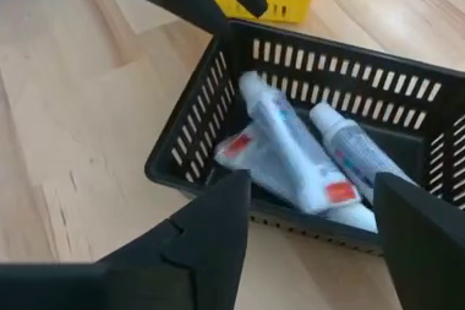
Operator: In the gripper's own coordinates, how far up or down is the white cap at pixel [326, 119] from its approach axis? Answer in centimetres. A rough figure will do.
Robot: down 3 centimetres
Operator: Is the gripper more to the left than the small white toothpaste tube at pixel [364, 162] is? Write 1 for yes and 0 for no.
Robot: 1
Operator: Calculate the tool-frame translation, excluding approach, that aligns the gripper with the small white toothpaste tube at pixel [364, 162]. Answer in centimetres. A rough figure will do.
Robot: right 3 centimetres; down 4 centimetres
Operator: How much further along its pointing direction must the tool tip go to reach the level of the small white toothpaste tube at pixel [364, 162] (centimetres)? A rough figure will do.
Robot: 10 centimetres
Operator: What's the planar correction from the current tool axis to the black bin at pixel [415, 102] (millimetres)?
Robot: right 70 millimetres; down 21 millimetres
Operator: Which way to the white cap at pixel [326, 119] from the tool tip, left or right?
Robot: right
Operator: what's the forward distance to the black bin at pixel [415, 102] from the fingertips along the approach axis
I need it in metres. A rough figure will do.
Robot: 0.14 metres
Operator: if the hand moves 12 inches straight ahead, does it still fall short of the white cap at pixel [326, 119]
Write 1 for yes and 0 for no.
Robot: 0
